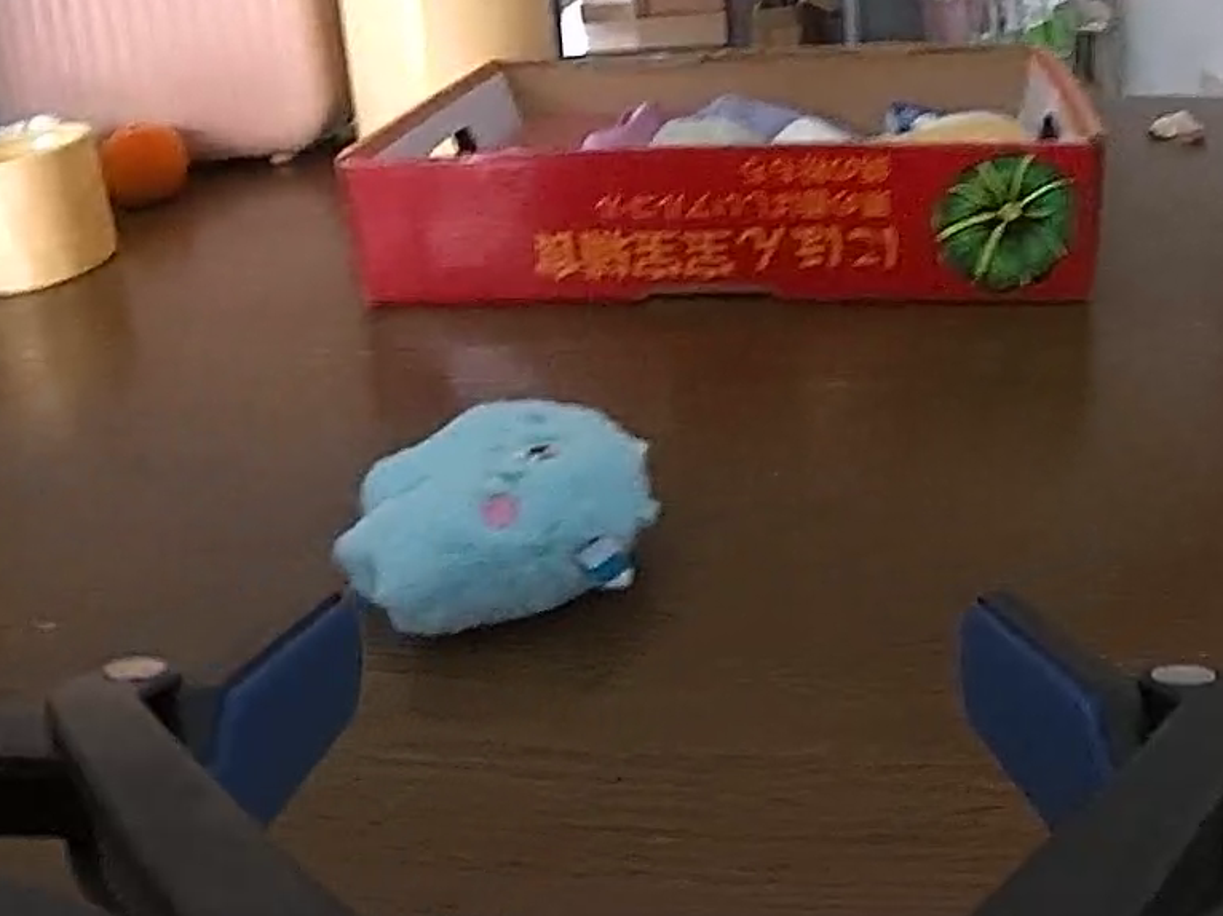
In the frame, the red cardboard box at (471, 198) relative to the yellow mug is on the right.
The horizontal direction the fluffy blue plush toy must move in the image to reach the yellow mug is left.
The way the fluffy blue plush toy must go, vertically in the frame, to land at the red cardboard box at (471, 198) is up.
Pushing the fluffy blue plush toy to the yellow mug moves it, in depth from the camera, farther
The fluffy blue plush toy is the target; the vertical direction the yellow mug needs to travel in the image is down.
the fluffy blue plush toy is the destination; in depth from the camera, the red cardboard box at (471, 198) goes closer
